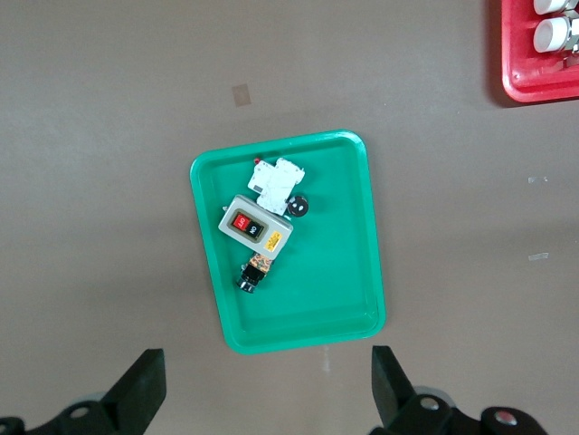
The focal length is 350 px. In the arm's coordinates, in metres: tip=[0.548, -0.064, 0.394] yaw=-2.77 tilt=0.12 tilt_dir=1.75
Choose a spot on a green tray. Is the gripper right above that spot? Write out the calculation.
Green tray: pixel (320, 294)
Where the gripper would land: (290, 214)
Error right in the image ~ 0.046 m
Error up in the image ~ -0.146 m
Image right, in the arm's axes = (cos(yaw), sin(yaw)) = (cos(-2.77), sin(-2.77)) = (-0.932, -0.363)
Image up, in the arm's axes = (-sin(yaw), cos(yaw)) = (0.363, -0.932)
Move = error right * image right + error up * image up = 0.046 * (-0.932, -0.363) + (-0.146) * (0.363, -0.932) = (-0.096, 0.119) m
Target = tip + move = (0.548, -0.064) + (-0.096, 0.119) = (0.452, 0.055) m
Distance to move = sqrt((-0.096)**2 + 0.119**2) = 0.153 m
Lined up (within 0.02 m)? 0.153 >= 0.02, so no
